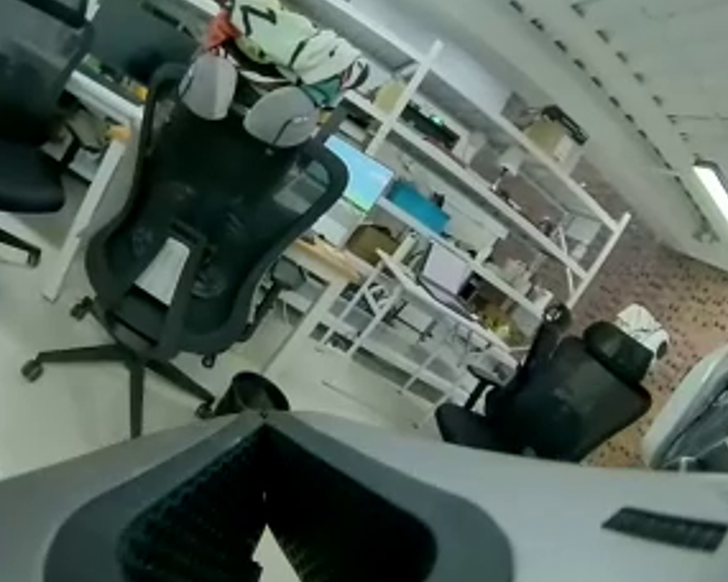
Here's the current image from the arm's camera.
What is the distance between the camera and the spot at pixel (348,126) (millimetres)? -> 2305mm.
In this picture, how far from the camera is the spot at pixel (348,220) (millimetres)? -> 1643mm.
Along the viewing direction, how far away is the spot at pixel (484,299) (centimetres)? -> 311.9cm.
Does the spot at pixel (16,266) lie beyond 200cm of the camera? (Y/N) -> N.
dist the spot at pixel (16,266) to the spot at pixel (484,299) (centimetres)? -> 304.4cm.
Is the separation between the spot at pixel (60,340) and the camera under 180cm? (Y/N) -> Y.
